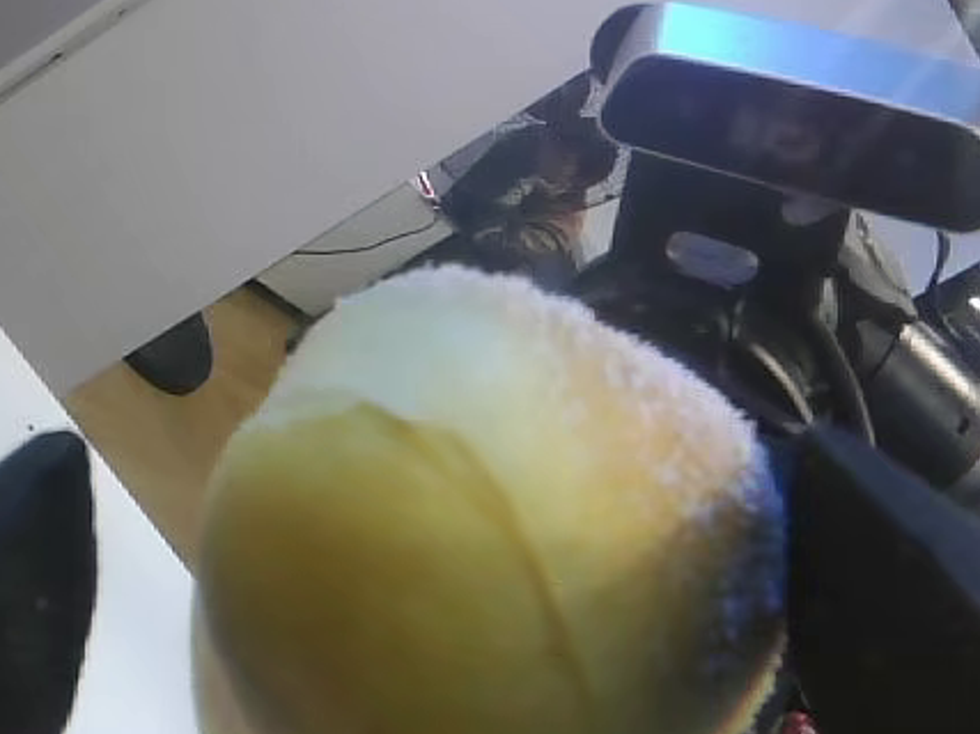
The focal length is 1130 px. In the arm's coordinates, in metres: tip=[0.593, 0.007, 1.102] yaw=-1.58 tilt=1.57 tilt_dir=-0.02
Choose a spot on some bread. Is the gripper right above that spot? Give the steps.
Bread: pixel (494, 526)
Where the gripper would land: (439, 508)
Gap right in the image ~ -0.010 m (measured in the arm's xy plane; from this camera angle, the point appears right of the landing spot)
Gap up in the image ~ -0.021 m
Image right, in the arm's axes = (cos(yaw), sin(yaw)) = (cos(-1.58), sin(-1.58)) = (-0.009, -1.000)
Image up, in the arm's axes = (-sin(yaw), cos(yaw)) = (1.000, -0.009)
Move = gap right * image right + gap up * image up = -0.010 * (-0.009, -1.000) + (-0.021) * (1.000, -0.009) = (-0.021, 0.010) m
Target = tip + move = (0.593, 0.007) + (-0.021, 0.010) = (0.572, 0.017) m
Length of the move = sqrt((-0.021)**2 + 0.010**2) = 0.023 m
Lined up (within 0.02 m)? 0.023 >= 0.02, so no
